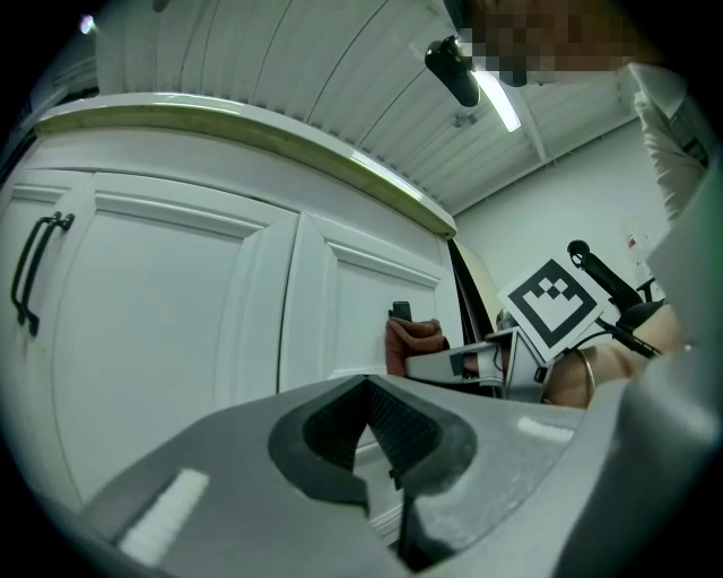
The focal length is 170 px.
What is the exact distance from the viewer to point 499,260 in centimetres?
201.5

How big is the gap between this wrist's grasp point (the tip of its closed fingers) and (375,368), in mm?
89

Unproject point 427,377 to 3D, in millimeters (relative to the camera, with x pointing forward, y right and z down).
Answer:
(156, 67, 91)

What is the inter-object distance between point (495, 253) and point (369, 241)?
271.5 centimetres

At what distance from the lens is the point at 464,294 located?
1659 mm

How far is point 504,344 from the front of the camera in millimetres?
111

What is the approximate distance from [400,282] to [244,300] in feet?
0.66

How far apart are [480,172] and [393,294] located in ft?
9.85

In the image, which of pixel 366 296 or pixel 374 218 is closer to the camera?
pixel 366 296

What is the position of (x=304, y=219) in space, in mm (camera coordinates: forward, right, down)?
(182, -66, -80)

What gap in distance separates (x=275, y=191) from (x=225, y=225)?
74 mm

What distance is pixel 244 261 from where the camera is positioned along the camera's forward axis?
14.1 centimetres

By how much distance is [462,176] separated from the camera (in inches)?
82.05

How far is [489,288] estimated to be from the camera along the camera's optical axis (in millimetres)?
1789

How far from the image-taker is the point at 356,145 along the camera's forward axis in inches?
73.04

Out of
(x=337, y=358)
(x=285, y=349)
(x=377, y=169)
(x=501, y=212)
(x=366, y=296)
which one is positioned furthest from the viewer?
(x=501, y=212)

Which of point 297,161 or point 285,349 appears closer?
point 285,349

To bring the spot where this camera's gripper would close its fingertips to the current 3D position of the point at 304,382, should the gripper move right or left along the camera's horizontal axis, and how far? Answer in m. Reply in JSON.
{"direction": "left", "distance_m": 0.060}

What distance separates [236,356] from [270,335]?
3.4 centimetres

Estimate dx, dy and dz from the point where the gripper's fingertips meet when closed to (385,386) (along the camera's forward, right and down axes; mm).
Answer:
(-20, 6, 3)

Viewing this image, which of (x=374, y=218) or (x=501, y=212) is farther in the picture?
(x=501, y=212)

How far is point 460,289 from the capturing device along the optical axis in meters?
1.70

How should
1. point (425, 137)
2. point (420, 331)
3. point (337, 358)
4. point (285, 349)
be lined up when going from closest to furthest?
point (285, 349) → point (337, 358) → point (420, 331) → point (425, 137)

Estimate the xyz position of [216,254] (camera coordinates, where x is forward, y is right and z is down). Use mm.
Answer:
(130, -137, -33)

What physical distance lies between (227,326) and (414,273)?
251 mm

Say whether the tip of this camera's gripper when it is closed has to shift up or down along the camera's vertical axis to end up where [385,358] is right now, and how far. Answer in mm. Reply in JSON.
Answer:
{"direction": "down", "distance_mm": 34}

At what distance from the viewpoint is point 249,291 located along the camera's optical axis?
136 millimetres
